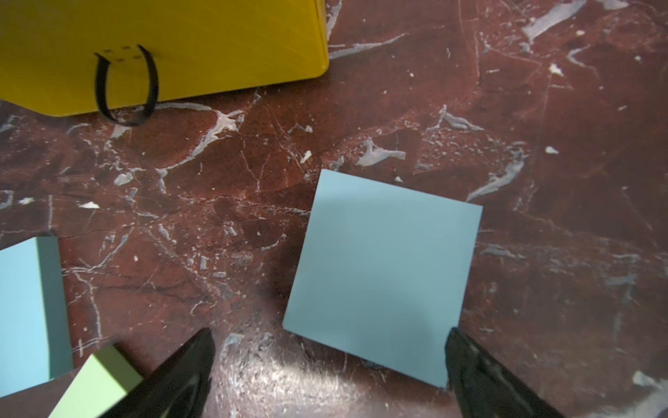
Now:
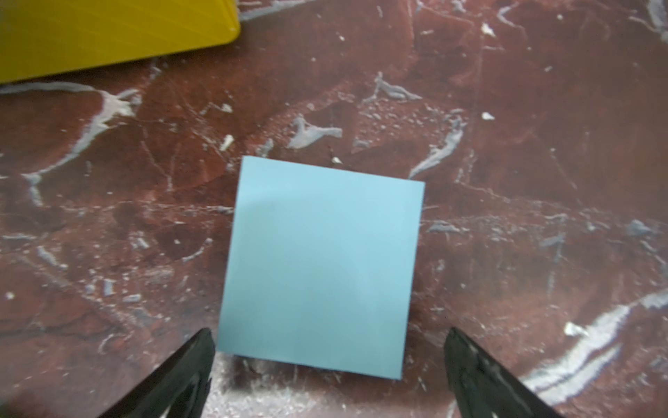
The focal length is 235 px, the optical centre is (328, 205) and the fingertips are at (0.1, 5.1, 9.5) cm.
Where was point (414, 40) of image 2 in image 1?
[479, 78]
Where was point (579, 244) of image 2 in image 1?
[654, 289]
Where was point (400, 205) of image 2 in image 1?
[456, 225]
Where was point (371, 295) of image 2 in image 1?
[422, 303]
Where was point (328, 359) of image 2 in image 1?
[375, 354]
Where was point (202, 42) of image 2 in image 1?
[297, 76]
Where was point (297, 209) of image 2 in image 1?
[362, 217]
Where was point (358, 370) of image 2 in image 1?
[402, 370]
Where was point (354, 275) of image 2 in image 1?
[407, 282]
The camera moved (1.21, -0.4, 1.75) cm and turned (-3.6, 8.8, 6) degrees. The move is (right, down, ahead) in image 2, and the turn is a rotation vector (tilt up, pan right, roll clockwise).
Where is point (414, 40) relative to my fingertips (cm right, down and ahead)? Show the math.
Match in image 1: (479, 78)
Lens distortion: small, but non-square pixels can throw off triangulation
Estimated depth ~ 11.4 cm
Right of the camera ~ 4.2 cm
Down from the camera ~ -7.5 cm
From the fingertips = (right, down, depth) - fingertips = (4.2, -7.5, 11.4) - (0.1, 5.1, 9.5) = (4.1, -12.6, 1.9) cm
If I closed now, would that point be between the fingertips? no
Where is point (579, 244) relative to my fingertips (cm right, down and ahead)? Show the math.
Match in image 1: (654, 289)
Lens distortion: small, but non-square pixels can throw off triangulation
Estimated depth ~ 11.1 cm
Right of the camera = (x - centre x) * depth / focal length = (579 - 328) * 11.1 / 235 = 11.9 cm
Down from the camera = (y - centre y) * depth / focal length = (244 - 205) * 11.1 / 235 = 1.8 cm
From the fingertips = (right, down, depth) - fingertips = (11.9, 1.8, 11.1) - (0.1, 5.1, 9.5) = (11.8, -3.3, 1.6) cm
If I closed now, would that point be between the fingertips? no
